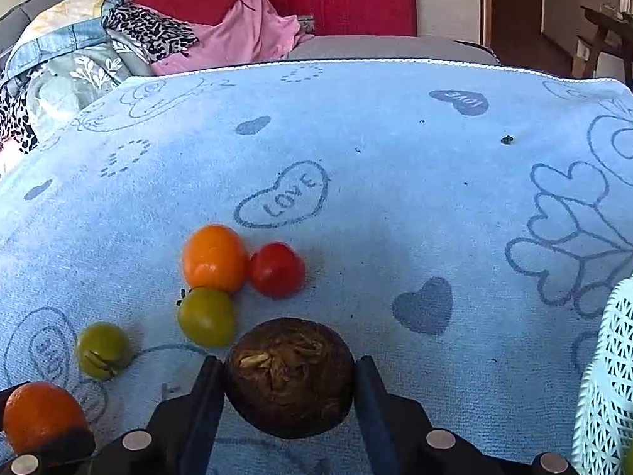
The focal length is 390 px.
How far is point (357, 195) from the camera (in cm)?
25.3
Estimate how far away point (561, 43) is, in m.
2.917
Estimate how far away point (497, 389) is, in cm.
14.6
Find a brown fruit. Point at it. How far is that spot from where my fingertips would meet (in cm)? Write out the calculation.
Where the fingertips would meet: at (288, 377), depth ≈ 12.9 cm
Brown fruit: at (290, 384), depth ≈ 10.7 cm
Forward = object depth - fingertip depth = 10.7 - 12.9 = -2.2 cm
Right of the fingertips ≈ 0.0 cm
Down from the fingertips ≈ -0.4 cm
Total distance = √(forward² + right² + down²) = √((-2.2)² + 0.0² + (-0.4)²) = 2.2 cm
